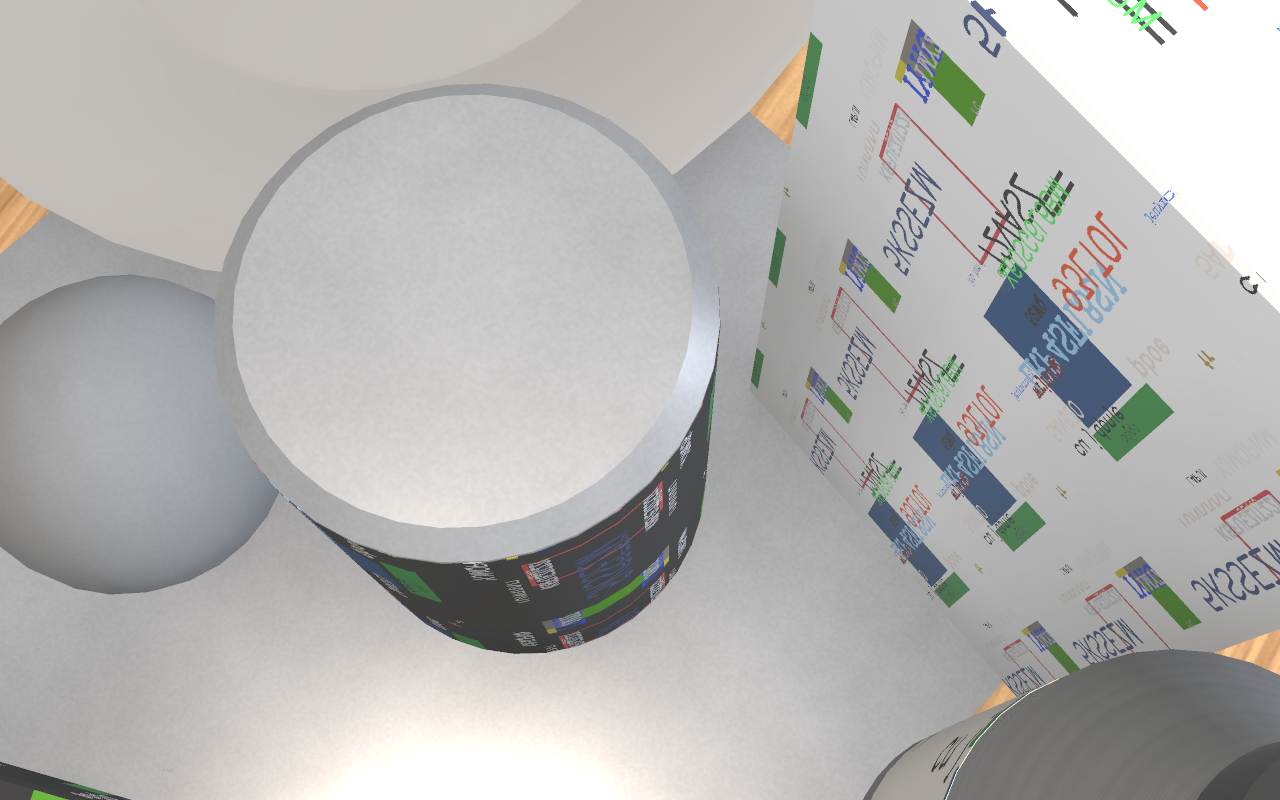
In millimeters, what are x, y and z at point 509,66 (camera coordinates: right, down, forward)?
(-30, -76, 343)

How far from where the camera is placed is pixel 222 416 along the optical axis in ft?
0.90

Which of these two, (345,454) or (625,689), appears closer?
(345,454)

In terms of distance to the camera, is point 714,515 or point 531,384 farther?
point 714,515

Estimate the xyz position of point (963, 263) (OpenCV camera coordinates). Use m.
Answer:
(0.041, -0.017, 0.189)

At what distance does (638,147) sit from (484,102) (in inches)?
0.94

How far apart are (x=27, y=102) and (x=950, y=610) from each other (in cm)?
22.8

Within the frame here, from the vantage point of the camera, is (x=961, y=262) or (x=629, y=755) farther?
(x=629, y=755)

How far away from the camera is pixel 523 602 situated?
0.803ft

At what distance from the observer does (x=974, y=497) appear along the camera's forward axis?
0.24 meters

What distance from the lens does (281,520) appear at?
1.047 ft

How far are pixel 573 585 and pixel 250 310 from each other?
6.8 centimetres

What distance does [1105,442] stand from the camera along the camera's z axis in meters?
0.19

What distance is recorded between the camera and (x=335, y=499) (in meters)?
0.21

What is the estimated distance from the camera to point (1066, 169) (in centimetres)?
15.3

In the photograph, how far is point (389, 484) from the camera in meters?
0.21

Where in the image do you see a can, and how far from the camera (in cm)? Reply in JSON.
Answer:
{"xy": [480, 359], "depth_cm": 21.3}

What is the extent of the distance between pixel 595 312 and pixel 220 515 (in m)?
0.10
